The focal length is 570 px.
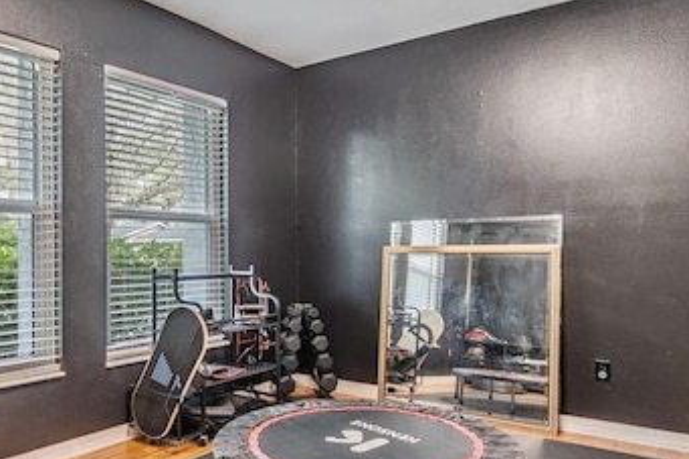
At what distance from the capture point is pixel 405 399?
4.37 meters

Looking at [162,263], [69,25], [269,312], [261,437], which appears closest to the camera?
[261,437]

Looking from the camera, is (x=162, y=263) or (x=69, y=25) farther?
(x=162, y=263)

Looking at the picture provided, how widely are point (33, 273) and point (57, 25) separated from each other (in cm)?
144

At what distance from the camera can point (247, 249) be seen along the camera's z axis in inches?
181

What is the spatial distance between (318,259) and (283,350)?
1010mm

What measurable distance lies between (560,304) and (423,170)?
142 centimetres

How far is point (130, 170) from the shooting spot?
3.68 m

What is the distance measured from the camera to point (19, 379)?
116 inches

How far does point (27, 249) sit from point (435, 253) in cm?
281

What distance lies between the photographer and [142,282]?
149 inches

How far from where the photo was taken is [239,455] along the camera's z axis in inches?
96.0

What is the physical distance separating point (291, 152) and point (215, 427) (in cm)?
252

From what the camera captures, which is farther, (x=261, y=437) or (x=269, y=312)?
(x=269, y=312)

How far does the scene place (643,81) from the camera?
3786 millimetres

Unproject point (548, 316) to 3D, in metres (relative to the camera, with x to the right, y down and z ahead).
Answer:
(1.36, 0.60, 3.96)

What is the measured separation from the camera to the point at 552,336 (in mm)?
3923

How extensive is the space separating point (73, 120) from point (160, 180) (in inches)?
29.9

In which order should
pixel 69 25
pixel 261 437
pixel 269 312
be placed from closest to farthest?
1. pixel 261 437
2. pixel 69 25
3. pixel 269 312

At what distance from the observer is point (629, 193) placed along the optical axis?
3.81 meters

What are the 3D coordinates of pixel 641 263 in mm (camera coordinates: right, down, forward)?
(1851, 228, 3753)

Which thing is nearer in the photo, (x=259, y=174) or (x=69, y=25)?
(x=69, y=25)

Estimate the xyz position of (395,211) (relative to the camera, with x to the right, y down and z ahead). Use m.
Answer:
(0.39, -0.14, 4.69)
